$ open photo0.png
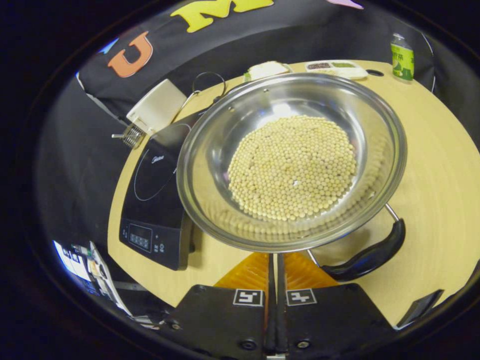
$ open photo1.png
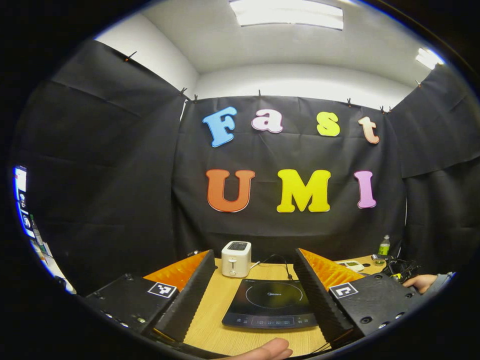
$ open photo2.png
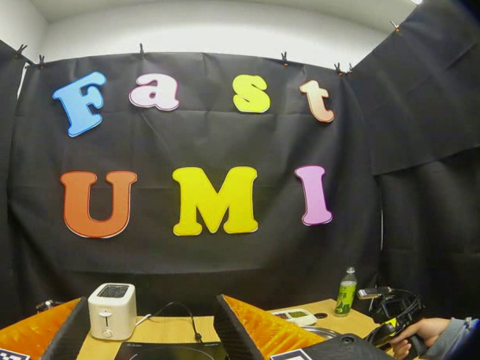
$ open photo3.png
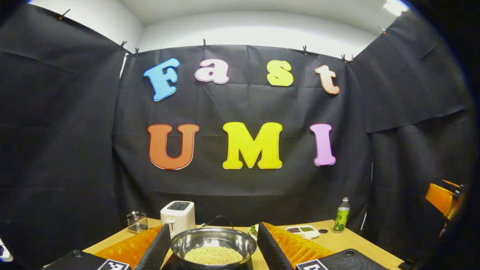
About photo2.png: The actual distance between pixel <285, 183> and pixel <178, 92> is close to 64 cm.
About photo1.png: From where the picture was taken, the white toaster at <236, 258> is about 60 cm away.
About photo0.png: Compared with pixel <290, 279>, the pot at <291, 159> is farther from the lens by 11 cm.
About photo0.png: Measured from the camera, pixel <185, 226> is 21 cm away.
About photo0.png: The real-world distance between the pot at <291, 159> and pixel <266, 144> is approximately 5 cm.
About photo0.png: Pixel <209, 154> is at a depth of 23 cm.
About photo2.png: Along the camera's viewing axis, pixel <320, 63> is 143 cm out.
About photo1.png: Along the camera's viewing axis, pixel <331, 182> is 89 cm out.
